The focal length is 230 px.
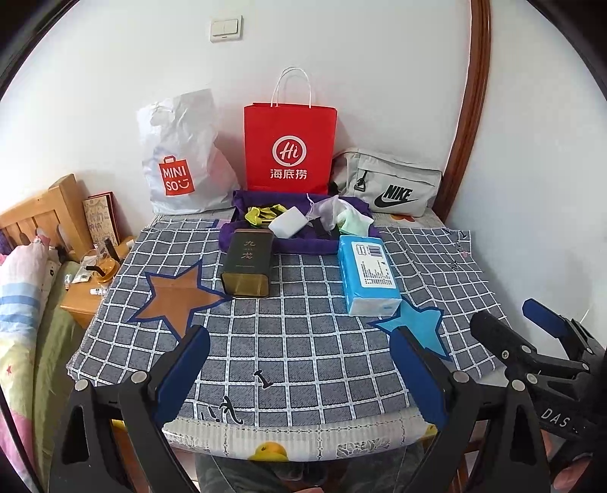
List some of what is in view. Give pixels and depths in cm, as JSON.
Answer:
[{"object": "purple fabric tray", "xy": [303, 247], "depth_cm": 48.0}, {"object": "blue tissue pack", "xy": [370, 278], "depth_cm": 38.1}]

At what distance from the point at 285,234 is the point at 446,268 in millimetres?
402

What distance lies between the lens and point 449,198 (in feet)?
2.448

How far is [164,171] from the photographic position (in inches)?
18.17

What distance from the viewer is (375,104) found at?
0.563 meters

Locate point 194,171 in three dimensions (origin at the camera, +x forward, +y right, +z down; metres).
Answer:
(0.467, -0.243, -0.211)

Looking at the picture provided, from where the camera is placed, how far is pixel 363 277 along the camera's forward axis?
1.250 ft

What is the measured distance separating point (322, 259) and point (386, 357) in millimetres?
238

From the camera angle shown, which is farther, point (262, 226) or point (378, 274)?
point (262, 226)

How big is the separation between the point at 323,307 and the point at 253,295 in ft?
0.405

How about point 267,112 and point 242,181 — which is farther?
point 242,181

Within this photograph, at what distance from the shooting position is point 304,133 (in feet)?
1.675

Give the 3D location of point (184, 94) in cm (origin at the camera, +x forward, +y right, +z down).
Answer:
(33.8, -23.5, -34.2)

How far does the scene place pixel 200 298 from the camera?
388mm

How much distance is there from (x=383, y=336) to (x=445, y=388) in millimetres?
317

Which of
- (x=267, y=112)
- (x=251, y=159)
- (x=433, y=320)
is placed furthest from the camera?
(x=251, y=159)

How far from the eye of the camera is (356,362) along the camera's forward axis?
0.329 meters

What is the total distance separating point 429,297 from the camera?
41.5 cm
